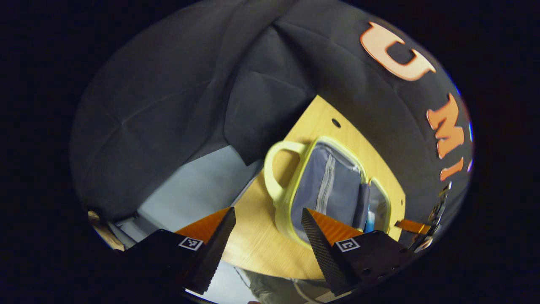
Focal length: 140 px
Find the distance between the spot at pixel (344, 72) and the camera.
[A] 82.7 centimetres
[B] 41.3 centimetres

[B]

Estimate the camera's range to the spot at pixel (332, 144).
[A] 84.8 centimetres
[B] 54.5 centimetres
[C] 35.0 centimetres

[C]

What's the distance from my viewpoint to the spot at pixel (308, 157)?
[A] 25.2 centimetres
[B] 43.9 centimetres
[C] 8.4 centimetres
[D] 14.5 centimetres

[A]

